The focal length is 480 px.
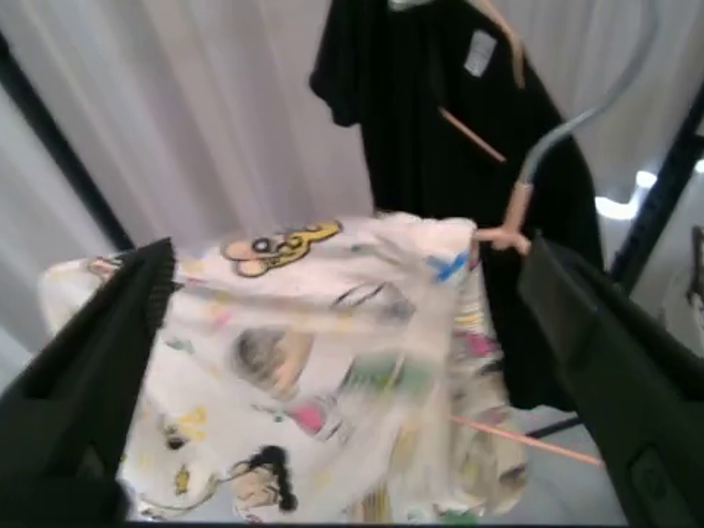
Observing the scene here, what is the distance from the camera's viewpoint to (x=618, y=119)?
148.9cm

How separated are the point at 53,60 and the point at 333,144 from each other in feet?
2.072

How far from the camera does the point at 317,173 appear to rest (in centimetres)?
125.5

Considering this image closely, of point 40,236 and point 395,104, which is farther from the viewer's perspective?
point 40,236

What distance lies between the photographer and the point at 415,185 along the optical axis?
52.1cm

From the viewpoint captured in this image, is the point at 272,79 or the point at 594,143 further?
the point at 594,143

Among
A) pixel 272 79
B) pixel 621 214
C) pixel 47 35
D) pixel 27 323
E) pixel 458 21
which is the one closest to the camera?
pixel 458 21

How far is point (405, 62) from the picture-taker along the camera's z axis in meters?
0.441

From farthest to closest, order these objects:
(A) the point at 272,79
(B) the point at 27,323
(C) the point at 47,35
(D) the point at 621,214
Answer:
(D) the point at 621,214
(B) the point at 27,323
(A) the point at 272,79
(C) the point at 47,35

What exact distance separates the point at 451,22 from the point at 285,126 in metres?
0.753

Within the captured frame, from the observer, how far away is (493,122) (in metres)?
0.461

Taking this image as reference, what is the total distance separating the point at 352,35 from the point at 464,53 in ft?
0.327

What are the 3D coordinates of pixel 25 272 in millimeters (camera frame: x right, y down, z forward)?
(-854, 21, 1170)

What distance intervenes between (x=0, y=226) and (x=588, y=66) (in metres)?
1.546

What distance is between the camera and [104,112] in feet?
3.148

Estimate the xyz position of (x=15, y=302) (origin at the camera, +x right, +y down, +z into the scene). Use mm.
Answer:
(-917, 107, 1216)

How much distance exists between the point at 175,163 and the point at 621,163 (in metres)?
1.390

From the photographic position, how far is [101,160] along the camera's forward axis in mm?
1031

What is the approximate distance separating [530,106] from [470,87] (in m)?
0.058

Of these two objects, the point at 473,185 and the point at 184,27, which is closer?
the point at 473,185

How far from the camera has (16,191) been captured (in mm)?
1002

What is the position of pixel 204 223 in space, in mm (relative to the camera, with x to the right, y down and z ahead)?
(-396, -107, 1248)

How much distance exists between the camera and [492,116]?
45.8 cm
